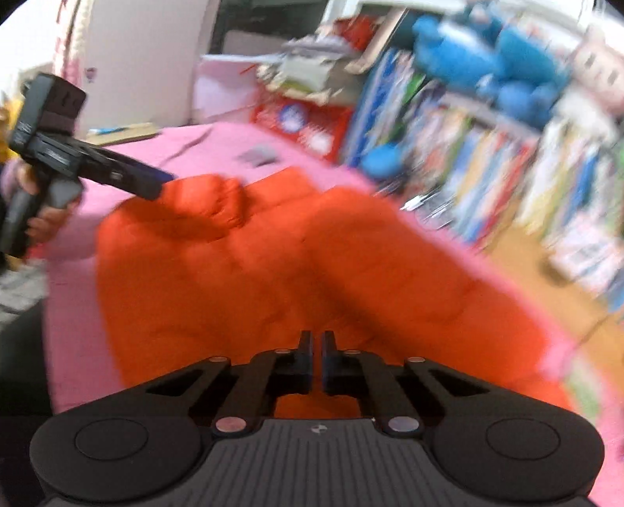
From where this photo was taken, how far away is the surface at (304, 105)?
(A) 1.19 m (B) 0.35 m (C) 2.20 m (D) 0.64 m
(D)
Estimate, in the real 3D scene, the distance from the surface at (304, 105) to the surface at (228, 243).
(A) 0.86 m (B) 2.53 m (C) 1.48 m (D) 0.50 m
(D)
How much distance separates the camera from the surface at (228, 243)?
(A) 0.28 m (B) 0.45 m
(A)
Give the depth of the surface at (534, 291) relative to the camera.
(A) 0.18 m (B) 0.53 m (C) 0.37 m (D) 0.26 m
(C)
Can you tell me which is farther away, the surface at (387, 79) or the surface at (248, 288)?
(A) the surface at (387, 79) (B) the surface at (248, 288)
(A)
Camera-to-surface at (508, 231) range?
(A) 0.40 m (B) 0.23 m
(A)
What's the depth to the surface at (137, 71)?
(A) 1.92 m (B) 1.24 m (C) 0.79 m (D) 0.51 m
(D)
